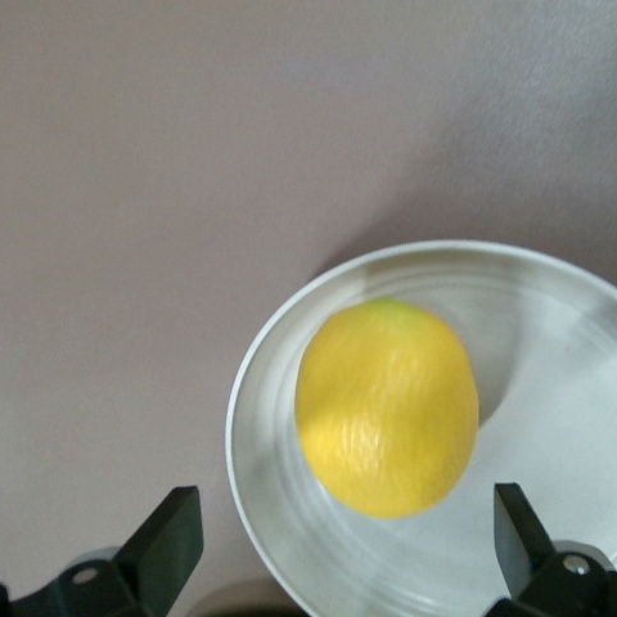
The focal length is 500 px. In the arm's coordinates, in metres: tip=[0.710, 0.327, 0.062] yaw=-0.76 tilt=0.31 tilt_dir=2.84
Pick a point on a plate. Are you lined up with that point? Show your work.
Plate: at (598, 426)
Going straight down, the gripper lands at: (357, 477)
Offset right in the picture ≈ 0.083 m
Offset up in the picture ≈ 0.006 m
Picture right, in the arm's axes = (cos(yaw), sin(yaw)) = (cos(-0.76), sin(-0.76)) = (0.725, -0.689)
Picture up, in the arm's axes = (-sin(yaw), cos(yaw)) = (0.689, 0.725)
Move = offset right · picture right + offset up · picture up = 0.083 · (0.725, -0.689) + 0.006 · (0.689, 0.725) = (0.064, -0.053) m
New position = tip + move = (0.710, 0.327) + (0.064, -0.053) = (0.774, 0.274) m
Distance to move = √(0.064² + (-0.053)²) = 0.083 m
Lined up (within 0.02 m)? 0.083 ≥ 0.02, so no
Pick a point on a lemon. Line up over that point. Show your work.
Lemon: at (386, 405)
Going straight down, the gripper lands at: (357, 477)
Offset right in the picture ≈ 0.009 m
Offset up in the picture ≈ 0.027 m
Picture right, in the arm's axes = (cos(yaw), sin(yaw)) = (cos(-0.76), sin(-0.76)) = (0.725, -0.689)
Picture up, in the arm's axes = (-sin(yaw), cos(yaw)) = (0.689, 0.725)
Move = offset right · picture right + offset up · picture up = 0.009 · (0.725, -0.689) + 0.027 · (0.689, 0.725) = (0.025, 0.013) m
New position = tip + move = (0.710, 0.327) + (0.025, 0.013) = (0.735, 0.340) m
Distance to move = √(0.025² + 0.013²) = 0.028 m
Already lined up (within 0.02 m)? 0.028 ≥ 0.02, so no
